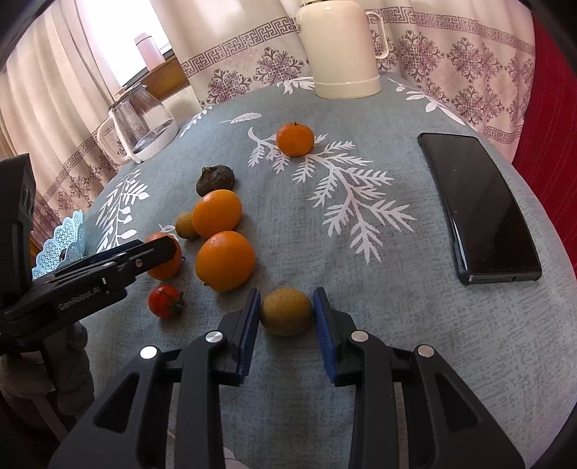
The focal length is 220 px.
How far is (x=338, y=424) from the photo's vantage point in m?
0.076

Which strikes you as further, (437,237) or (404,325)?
(437,237)

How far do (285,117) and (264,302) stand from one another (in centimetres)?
28.3

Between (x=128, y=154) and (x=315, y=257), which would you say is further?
(x=128, y=154)

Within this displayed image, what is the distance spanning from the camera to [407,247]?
126 mm

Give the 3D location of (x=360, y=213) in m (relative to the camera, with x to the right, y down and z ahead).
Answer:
(0.053, -0.017, 0.154)

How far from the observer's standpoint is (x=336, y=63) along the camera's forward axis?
0.873 feet

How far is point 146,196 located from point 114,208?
0.386 feet

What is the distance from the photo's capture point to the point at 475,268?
0.095 metres

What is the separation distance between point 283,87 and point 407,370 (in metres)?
0.531

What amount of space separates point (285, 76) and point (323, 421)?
2.183 feet

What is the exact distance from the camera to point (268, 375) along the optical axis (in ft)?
0.339

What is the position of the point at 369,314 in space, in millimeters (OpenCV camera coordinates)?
(45, 42, 110)

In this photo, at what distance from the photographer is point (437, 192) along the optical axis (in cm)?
14.4

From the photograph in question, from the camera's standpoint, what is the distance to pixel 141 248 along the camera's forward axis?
13.1cm

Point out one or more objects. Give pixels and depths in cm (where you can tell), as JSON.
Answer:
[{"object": "blue lattice basket", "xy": [65, 241]}, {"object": "brownish-yellow fruit", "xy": [286, 315], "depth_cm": 10.7}, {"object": "phone", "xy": [478, 205]}, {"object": "cream thermos", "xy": [342, 47]}]

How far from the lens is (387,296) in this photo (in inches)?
4.42

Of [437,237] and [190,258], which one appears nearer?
[437,237]
